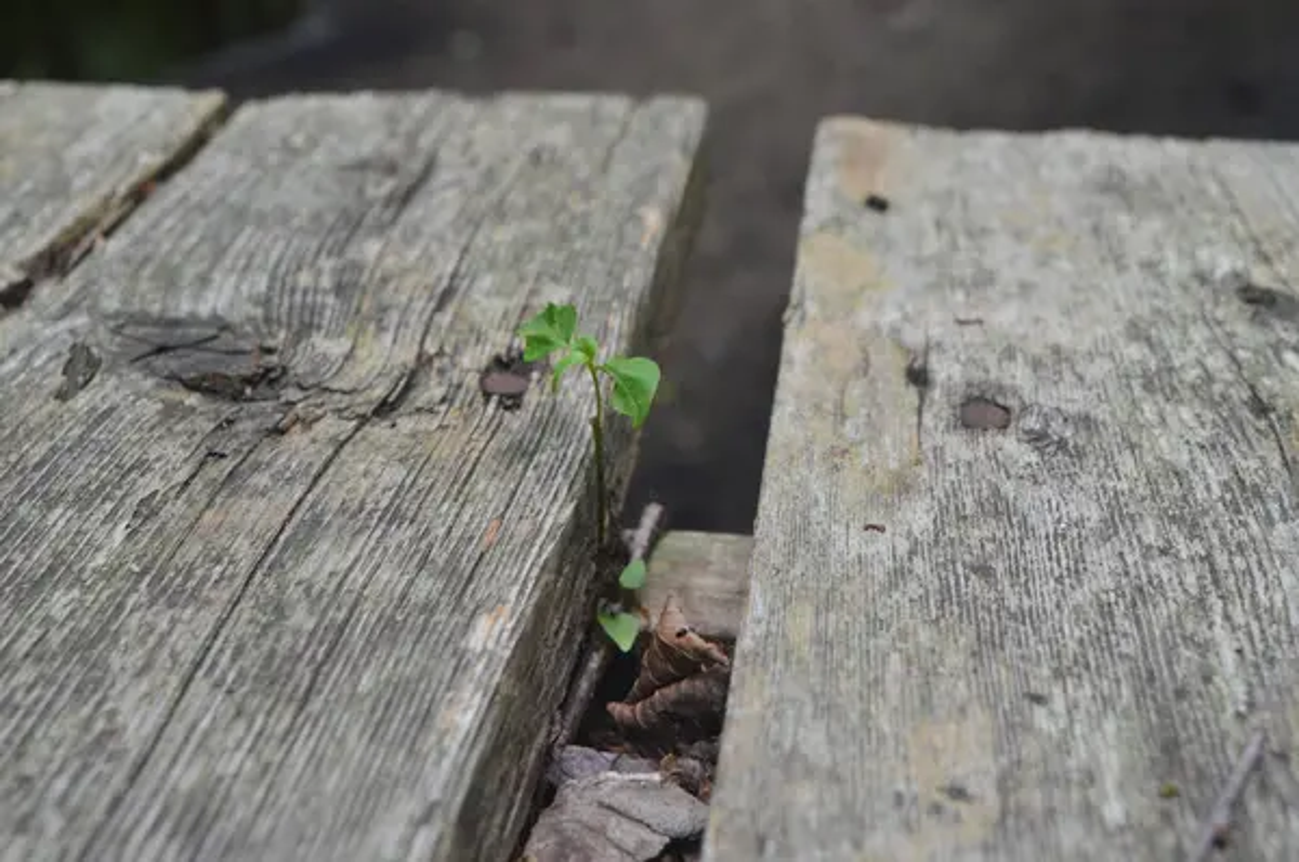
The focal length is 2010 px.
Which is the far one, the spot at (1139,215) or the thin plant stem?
The spot at (1139,215).

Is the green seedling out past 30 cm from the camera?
Yes.

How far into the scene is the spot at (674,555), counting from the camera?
41.5 cm.

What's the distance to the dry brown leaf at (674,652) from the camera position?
38.7 cm.

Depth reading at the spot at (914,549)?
36.6 cm.

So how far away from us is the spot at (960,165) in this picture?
50.2 cm.

